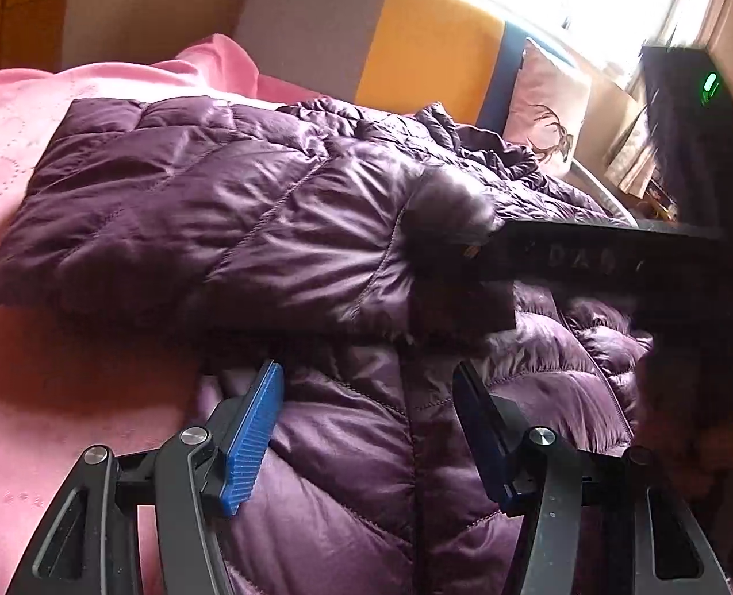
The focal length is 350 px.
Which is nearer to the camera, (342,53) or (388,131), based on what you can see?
(388,131)

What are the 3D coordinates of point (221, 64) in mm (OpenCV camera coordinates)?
(-332, -525, 631)

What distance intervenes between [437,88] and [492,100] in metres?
0.186

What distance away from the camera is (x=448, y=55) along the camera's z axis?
2.716ft

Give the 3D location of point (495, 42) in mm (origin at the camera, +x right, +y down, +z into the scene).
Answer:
(393, -769, 822)

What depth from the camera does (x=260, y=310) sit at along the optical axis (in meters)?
0.128

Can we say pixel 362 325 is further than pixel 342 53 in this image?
No

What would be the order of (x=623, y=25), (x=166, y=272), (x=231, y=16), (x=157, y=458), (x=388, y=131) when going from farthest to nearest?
(x=623, y=25), (x=231, y=16), (x=388, y=131), (x=166, y=272), (x=157, y=458)

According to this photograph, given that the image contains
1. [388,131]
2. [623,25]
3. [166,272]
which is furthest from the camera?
[623,25]

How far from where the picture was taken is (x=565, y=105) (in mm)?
857

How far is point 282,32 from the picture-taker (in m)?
0.720

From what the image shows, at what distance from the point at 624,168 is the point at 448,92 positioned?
1.082 meters

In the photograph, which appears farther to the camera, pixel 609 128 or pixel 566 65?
pixel 609 128

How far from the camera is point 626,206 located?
1568 mm

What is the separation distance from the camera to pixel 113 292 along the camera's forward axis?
113 mm

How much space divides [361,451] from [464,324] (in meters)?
0.072

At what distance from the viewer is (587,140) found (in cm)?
133.4

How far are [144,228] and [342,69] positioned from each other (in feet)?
2.961

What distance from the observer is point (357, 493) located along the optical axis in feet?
0.349

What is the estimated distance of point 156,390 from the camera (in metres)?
0.115

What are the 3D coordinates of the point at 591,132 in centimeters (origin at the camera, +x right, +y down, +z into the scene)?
(107.2, -77.2, 130.8)

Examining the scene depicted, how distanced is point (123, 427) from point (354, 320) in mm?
98

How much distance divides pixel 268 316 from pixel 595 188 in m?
1.177
